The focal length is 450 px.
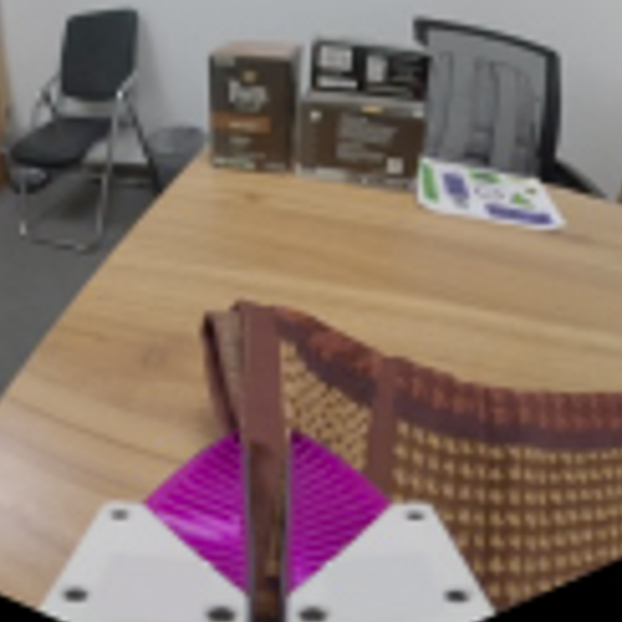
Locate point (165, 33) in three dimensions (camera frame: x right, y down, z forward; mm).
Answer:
(-553, -1076, 1428)

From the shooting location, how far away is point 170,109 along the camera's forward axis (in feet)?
5.441

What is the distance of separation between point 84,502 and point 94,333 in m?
0.144

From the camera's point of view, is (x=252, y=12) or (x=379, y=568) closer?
(x=379, y=568)

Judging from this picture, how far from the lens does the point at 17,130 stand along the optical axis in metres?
1.790

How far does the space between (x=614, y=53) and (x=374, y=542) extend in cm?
189.6

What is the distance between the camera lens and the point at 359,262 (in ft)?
1.344

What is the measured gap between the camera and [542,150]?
1.001m

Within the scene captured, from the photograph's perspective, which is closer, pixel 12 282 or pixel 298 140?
pixel 298 140

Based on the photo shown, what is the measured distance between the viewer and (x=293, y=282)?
0.383 metres

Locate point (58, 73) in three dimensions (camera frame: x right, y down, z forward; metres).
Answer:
(-1.060, -0.988, 1.470)

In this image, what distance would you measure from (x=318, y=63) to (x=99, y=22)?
4.957 ft

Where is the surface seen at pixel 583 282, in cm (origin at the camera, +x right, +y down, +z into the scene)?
(29.3, -2.2, 41.2)

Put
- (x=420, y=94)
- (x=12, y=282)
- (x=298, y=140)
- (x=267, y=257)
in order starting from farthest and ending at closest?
(x=12, y=282) > (x=298, y=140) > (x=420, y=94) > (x=267, y=257)

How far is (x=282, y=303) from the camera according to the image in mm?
366

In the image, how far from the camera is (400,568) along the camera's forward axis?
0.267 ft

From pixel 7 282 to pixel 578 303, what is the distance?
169.7 centimetres

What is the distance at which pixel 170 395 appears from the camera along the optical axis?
0.293m

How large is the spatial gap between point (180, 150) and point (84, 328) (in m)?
1.456

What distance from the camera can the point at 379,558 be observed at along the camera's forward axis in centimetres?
8.6

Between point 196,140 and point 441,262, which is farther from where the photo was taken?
point 196,140

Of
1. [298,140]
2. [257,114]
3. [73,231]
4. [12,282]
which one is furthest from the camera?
[73,231]

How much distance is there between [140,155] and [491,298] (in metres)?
1.841
